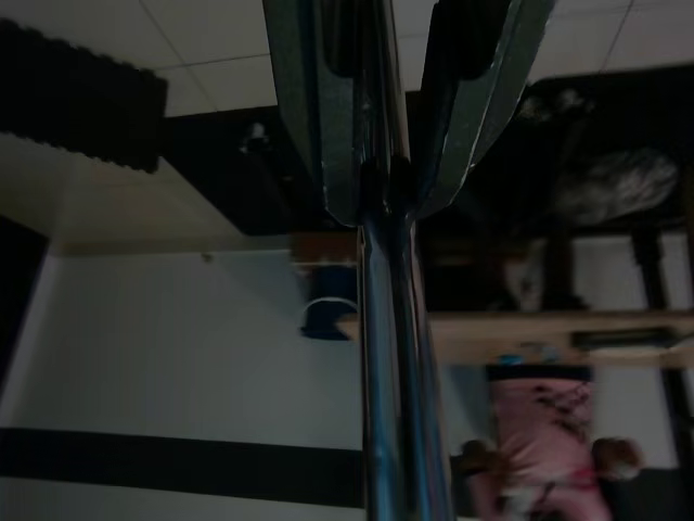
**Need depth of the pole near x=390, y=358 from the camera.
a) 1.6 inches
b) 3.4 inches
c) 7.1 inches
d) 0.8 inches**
b)

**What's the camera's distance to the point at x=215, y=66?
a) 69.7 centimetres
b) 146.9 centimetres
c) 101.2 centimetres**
c)

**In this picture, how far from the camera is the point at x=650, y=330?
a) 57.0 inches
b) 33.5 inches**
b)

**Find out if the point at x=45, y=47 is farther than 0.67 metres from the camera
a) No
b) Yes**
b)

